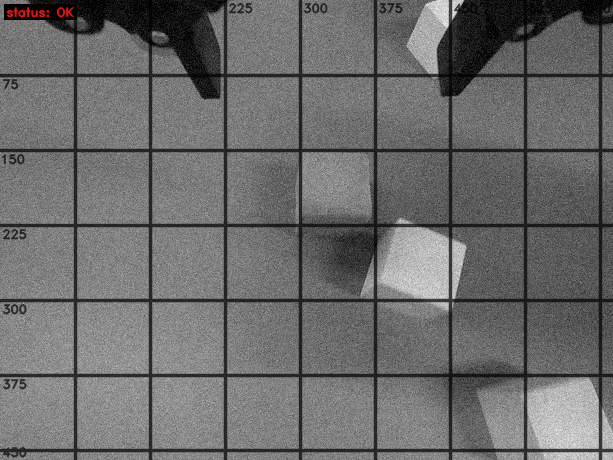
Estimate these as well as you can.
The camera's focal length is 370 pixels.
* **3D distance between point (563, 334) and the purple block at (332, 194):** 26 cm
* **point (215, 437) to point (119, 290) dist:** 14 cm
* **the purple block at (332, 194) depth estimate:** 30 cm
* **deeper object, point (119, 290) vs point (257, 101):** Point (257, 101)
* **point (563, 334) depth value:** 35 cm
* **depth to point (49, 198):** 33 cm
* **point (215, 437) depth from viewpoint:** 28 cm
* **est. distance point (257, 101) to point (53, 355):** 30 cm
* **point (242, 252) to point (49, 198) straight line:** 18 cm
